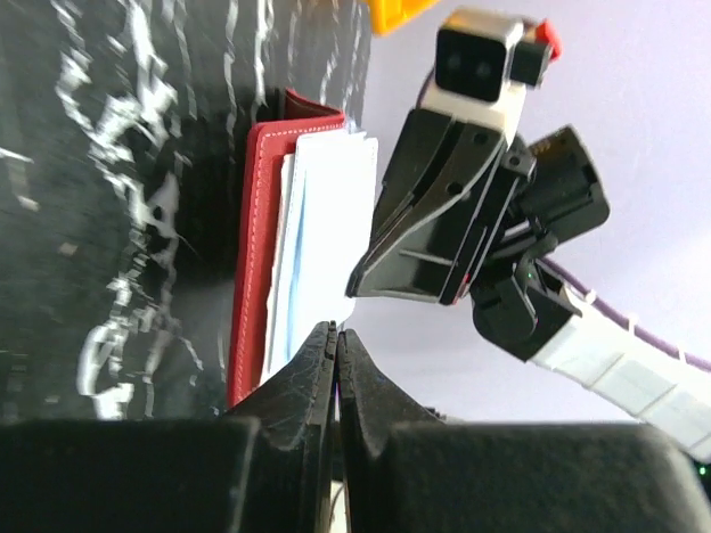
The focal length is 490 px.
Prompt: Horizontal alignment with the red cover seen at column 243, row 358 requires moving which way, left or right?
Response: left

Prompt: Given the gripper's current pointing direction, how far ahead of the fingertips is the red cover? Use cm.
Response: 0.5

